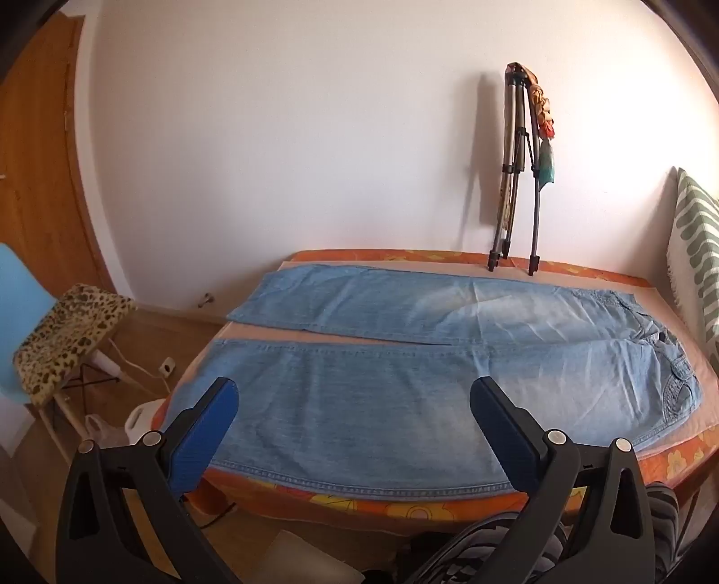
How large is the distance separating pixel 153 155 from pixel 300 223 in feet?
2.147

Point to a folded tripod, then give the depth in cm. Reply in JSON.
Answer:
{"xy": [512, 180], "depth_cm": 50.1}

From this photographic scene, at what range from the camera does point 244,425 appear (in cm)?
29.4

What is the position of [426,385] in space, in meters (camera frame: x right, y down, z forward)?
(0.090, 0.109, 0.329)

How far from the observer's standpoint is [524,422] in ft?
0.229

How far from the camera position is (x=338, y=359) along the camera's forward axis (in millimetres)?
384

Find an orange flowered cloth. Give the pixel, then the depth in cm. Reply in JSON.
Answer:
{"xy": [404, 508], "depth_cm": 20.5}

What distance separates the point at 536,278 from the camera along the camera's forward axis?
531 mm

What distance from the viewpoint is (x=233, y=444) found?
0.887 feet

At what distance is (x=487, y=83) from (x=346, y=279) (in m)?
0.565

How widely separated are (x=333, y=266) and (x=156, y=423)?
1.575 feet

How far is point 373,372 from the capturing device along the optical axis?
0.358m

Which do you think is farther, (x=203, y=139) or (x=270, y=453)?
(x=203, y=139)

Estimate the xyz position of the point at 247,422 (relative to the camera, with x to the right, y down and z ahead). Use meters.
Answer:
(-0.133, 0.151, 0.299)

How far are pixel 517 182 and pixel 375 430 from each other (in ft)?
1.880

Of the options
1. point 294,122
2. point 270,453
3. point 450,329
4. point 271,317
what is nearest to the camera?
point 270,453

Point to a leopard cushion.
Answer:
(67, 337)

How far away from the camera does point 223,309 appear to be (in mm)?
1020

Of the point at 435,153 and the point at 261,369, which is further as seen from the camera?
the point at 435,153

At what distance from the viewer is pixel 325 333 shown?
440mm
